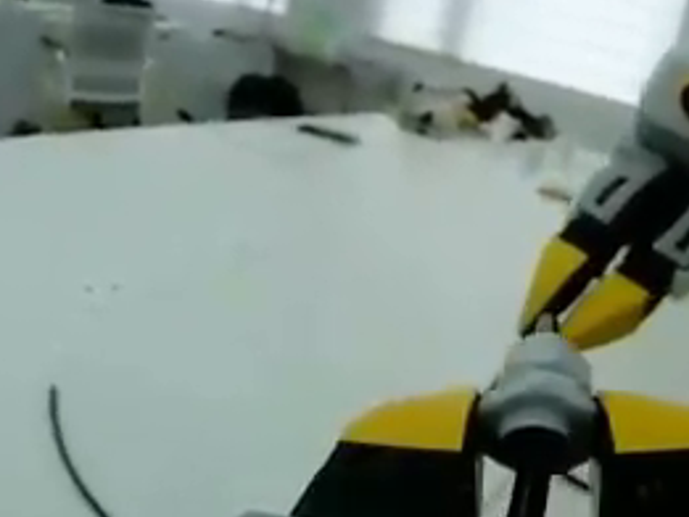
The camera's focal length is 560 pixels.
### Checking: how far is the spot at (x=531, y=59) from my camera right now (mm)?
about 2426 mm

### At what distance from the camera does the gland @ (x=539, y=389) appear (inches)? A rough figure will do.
about 4 in

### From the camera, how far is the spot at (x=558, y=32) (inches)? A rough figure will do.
about 91 in

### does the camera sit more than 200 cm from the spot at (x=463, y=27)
yep

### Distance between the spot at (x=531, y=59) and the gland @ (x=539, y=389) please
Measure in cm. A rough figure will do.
about 265 cm

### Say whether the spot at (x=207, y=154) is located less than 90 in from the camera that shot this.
yep

